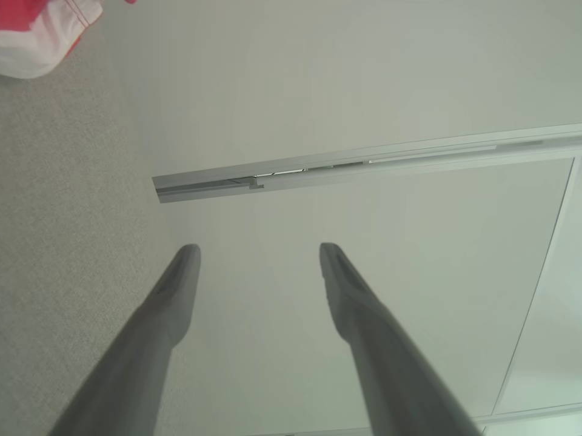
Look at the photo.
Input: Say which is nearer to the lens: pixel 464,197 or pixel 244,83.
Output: Pixel 244,83
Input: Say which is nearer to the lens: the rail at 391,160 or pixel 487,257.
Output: The rail at 391,160
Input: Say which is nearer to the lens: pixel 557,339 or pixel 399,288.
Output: Pixel 399,288
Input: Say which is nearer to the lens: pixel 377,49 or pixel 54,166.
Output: Pixel 54,166
